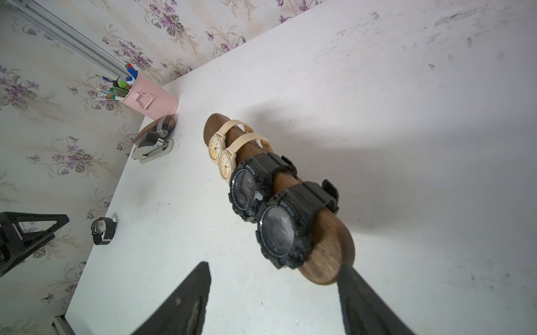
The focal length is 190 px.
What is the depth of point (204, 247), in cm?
32.1
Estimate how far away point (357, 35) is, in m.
0.30
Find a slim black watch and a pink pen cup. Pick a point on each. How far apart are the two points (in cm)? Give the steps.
Slim black watch: at (102, 230), depth ≈ 51.5 cm
Pink pen cup: at (151, 100), depth ≈ 50.7 cm
Gap in the image plane ≈ 36.0 cm
Depth gap = 51.5 - 50.7 = 0.8 cm
Distance = √(gap in the image plane² + depth gap²) = √(36.0² + 0.8²) = 36.0 cm
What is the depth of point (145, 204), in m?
0.48
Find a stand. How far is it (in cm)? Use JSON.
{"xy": [334, 255], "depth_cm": 13.5}
